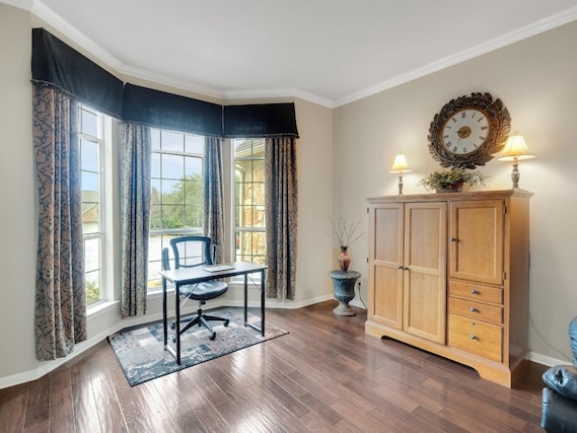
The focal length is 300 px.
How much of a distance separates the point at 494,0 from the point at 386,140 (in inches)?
67.0

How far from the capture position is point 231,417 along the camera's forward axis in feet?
6.30

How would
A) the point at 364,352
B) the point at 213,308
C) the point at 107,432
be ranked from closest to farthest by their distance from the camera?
the point at 107,432 < the point at 364,352 < the point at 213,308

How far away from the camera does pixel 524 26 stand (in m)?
2.57

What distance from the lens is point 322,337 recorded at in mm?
3141

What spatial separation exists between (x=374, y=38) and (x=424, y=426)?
121 inches

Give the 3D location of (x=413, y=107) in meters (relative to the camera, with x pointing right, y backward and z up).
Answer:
(1.46, -3.47, 1.27)

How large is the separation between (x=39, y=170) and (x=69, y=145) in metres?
0.36

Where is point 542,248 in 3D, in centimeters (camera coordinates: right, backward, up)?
(219, -257, -28)

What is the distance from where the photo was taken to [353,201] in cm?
419

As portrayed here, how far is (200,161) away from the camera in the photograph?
401 cm

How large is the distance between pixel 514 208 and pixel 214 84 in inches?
138

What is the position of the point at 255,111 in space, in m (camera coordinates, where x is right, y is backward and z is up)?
(-0.44, -3.95, 1.41)

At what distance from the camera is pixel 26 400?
2080 mm

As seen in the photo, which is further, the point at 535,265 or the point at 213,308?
the point at 213,308

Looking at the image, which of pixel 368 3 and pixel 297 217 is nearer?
pixel 368 3

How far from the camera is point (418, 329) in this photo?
2.80 metres

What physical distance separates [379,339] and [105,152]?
353cm

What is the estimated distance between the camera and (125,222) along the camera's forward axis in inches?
127

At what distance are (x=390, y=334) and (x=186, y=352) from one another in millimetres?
2017

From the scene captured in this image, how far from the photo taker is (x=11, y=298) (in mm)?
2228

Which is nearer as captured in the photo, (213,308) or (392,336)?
(392,336)

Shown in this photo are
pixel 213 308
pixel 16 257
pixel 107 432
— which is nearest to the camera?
pixel 107 432
